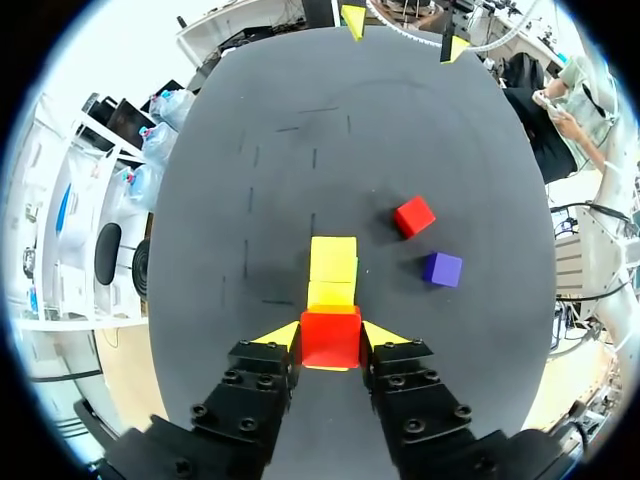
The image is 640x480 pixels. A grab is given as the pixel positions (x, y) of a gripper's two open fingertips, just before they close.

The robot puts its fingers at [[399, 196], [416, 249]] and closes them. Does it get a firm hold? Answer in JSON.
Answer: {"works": true}

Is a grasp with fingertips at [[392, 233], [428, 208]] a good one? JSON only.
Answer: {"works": true}

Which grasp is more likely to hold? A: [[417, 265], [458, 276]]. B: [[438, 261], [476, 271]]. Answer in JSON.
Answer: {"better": "A", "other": "finger_hits_object"}

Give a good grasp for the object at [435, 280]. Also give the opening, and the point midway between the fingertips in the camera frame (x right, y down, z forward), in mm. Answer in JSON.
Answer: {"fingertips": [[432, 291], [441, 250]], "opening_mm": 46, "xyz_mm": [117, 29, 207]}

